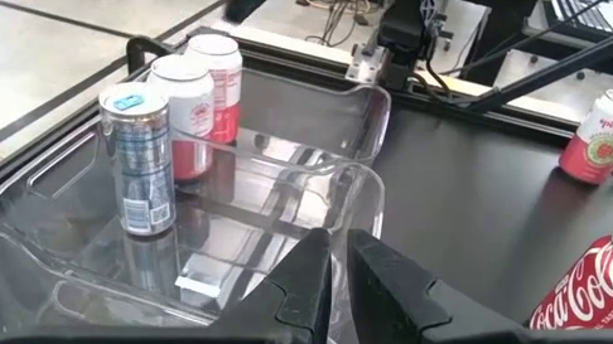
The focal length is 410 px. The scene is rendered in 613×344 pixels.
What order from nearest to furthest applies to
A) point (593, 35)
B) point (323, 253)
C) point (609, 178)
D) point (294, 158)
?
1. point (323, 253)
2. point (294, 158)
3. point (609, 178)
4. point (593, 35)

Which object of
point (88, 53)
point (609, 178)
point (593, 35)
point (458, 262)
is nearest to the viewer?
point (458, 262)

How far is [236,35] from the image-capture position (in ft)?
2.675

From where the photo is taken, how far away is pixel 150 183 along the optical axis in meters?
0.359

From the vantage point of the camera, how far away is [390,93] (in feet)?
2.372

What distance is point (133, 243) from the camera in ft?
1.266

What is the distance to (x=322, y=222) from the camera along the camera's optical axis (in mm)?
437

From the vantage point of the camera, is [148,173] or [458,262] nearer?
[148,173]

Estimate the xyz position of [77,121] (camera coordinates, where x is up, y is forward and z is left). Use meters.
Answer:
(0.063, 0.511, 0.288)

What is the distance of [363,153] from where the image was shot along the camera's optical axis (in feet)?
1.755

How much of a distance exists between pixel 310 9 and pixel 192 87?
12.732 feet

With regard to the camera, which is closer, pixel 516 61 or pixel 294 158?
pixel 294 158

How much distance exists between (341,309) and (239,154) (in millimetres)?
226

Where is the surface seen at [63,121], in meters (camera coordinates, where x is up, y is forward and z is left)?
(0.063, 0.510, 0.305)

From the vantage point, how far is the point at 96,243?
0.380 metres

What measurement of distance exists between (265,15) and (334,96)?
3.285m

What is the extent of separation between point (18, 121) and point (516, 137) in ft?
7.497

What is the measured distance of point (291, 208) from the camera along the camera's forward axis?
0.448 metres

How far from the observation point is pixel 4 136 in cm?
195.2

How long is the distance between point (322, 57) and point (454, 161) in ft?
1.103

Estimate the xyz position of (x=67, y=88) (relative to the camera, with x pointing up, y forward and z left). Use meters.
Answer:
(0.482, 2.354, 1.385)

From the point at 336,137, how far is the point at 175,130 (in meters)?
0.252

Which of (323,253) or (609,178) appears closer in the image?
(323,253)
